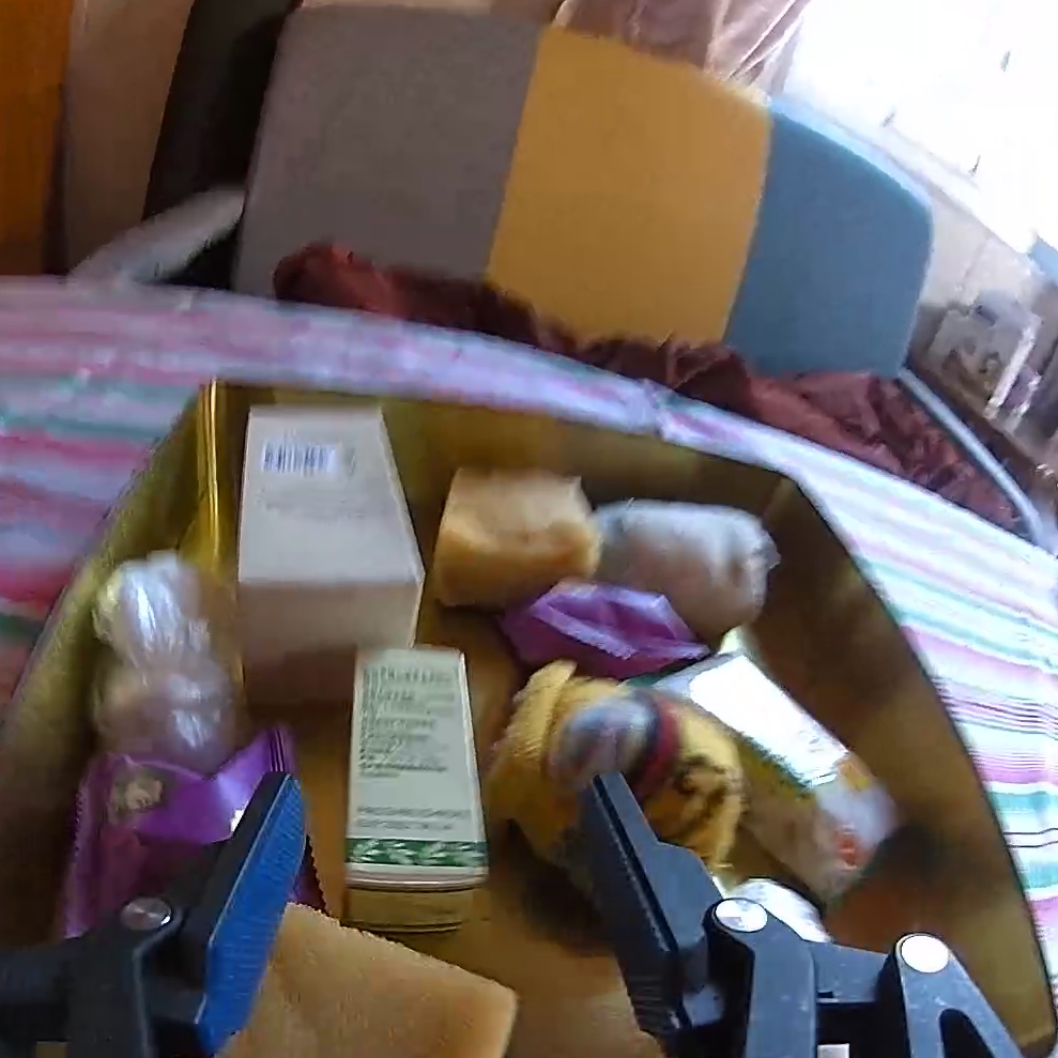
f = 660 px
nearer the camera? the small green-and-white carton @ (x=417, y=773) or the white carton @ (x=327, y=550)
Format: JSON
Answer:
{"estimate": "small green-and-white carton"}
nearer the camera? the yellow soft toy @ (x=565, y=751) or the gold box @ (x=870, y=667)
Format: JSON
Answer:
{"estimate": "yellow soft toy"}
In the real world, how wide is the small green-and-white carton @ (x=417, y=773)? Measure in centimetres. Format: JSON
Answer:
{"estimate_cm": 3.1}
